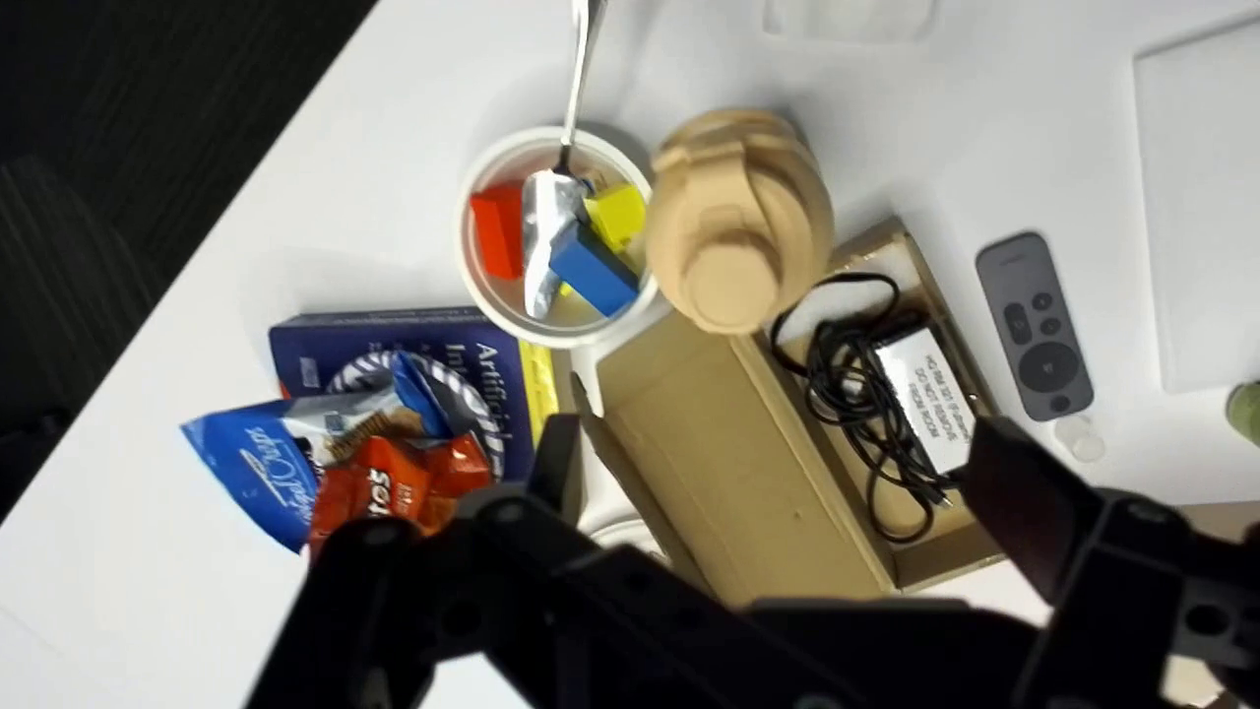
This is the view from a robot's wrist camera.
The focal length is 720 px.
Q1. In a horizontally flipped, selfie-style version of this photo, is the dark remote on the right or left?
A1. Left.

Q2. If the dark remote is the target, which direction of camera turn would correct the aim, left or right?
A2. Right.

